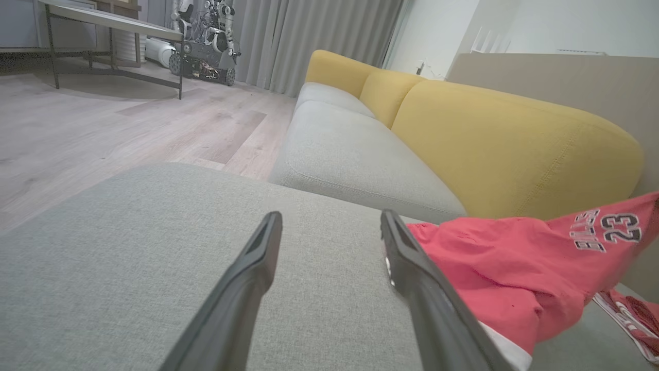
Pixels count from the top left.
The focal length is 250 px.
range to the surface at column 310, row 107:
1.28m
depth at the surface at column 364, row 43:
3.30m
camera depth of the surface at column 393, row 82:
1.79m
